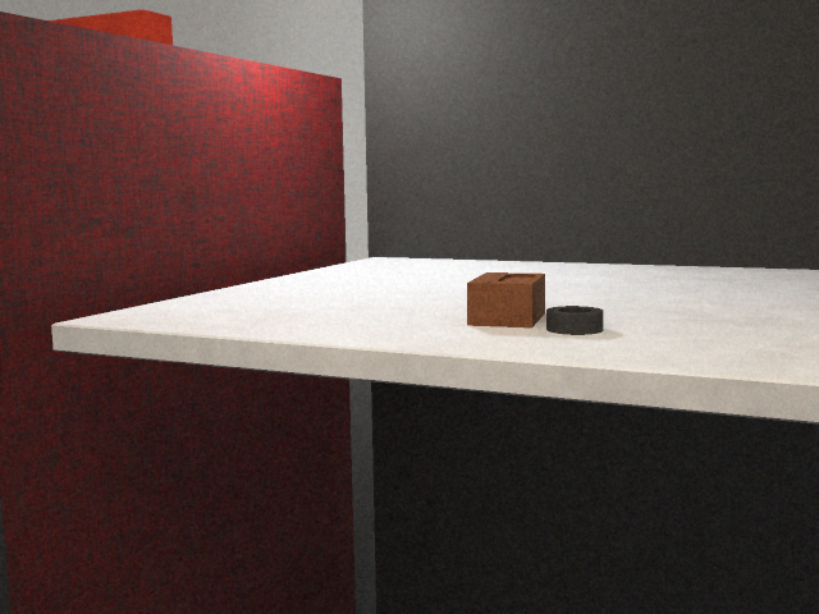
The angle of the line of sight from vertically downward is 81 degrees.
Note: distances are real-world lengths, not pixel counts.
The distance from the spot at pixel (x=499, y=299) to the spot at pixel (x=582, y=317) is 9cm.
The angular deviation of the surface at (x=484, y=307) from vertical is 0 degrees.
